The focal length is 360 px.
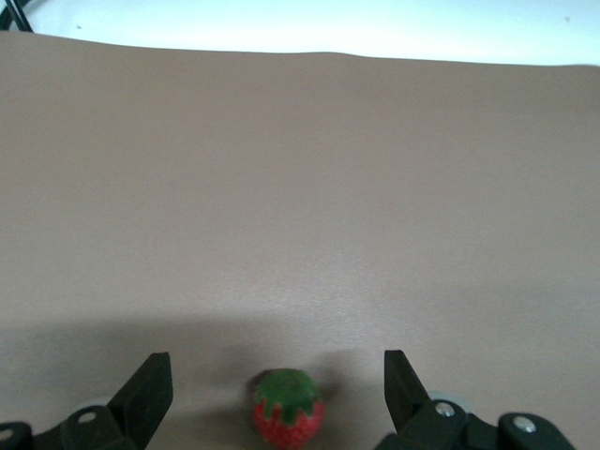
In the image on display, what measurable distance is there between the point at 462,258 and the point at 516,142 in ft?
0.310

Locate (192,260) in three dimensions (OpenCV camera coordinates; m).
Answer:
(-0.057, 0.018, 0.189)

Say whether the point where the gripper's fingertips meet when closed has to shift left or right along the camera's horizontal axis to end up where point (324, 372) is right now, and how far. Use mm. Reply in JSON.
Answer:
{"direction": "right", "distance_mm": 22}

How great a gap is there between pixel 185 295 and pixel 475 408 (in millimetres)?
161

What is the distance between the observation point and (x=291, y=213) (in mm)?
204

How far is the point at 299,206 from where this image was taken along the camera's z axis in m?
0.206

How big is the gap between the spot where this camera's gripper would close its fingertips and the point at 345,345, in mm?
41

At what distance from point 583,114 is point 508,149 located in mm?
73

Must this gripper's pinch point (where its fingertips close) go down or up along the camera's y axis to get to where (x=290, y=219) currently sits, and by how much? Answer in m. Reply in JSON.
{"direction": "up", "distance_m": 0.063}

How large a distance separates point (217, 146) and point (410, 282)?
0.134 metres

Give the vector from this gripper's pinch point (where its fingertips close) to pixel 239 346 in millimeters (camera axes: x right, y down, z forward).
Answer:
(-20, 0, 16)

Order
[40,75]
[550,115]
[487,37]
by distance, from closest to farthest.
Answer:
[40,75] < [550,115] < [487,37]

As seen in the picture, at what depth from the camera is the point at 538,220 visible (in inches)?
8.91

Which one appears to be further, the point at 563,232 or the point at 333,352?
the point at 563,232

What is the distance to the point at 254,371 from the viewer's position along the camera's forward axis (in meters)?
0.178

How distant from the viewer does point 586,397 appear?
0.198m

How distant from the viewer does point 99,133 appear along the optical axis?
20.1 centimetres

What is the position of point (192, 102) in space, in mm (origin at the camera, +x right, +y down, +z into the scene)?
(-65, -74, 215)

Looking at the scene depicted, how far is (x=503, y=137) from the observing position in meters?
0.241

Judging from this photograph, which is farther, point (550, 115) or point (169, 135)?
point (550, 115)

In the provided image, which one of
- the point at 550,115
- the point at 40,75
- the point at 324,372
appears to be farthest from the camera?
the point at 550,115

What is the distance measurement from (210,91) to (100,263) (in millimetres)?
117

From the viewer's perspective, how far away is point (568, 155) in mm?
245

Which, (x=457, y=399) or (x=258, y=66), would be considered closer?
(x=457, y=399)

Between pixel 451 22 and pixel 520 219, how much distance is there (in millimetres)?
158

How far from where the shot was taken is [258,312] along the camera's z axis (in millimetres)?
186

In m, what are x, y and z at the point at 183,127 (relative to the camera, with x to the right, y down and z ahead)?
(-0.069, -0.057, 0.209)
